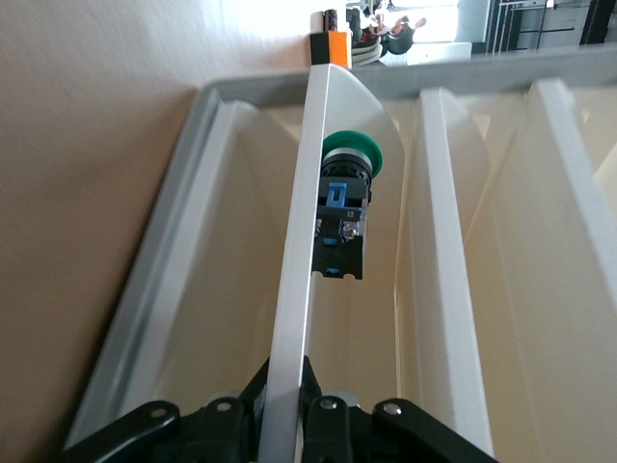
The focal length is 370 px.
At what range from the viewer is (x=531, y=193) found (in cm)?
22.2

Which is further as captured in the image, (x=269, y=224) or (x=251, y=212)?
(x=269, y=224)

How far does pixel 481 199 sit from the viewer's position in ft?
0.992

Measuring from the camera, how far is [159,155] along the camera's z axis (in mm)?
207

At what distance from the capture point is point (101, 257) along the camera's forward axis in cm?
16.5

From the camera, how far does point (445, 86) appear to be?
0.773 feet

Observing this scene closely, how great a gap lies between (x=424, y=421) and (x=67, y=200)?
0.491 feet

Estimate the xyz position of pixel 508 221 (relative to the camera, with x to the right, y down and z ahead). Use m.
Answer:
(0.135, -0.010, 0.255)

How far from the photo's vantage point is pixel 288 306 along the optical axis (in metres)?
0.142

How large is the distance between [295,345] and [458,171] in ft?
0.671

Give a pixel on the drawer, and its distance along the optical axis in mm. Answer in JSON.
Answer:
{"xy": [290, 290], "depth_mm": 145}

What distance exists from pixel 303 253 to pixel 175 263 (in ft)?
0.241

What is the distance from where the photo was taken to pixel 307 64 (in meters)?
0.632

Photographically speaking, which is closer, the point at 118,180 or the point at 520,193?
the point at 118,180

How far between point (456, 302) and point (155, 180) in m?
0.165

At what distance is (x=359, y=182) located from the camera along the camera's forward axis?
18.0cm

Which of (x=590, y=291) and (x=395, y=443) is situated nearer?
(x=395, y=443)

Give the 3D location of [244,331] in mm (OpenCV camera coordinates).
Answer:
(-49, 70, 272)

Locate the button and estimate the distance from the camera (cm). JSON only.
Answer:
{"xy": [344, 206], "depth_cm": 17.5}
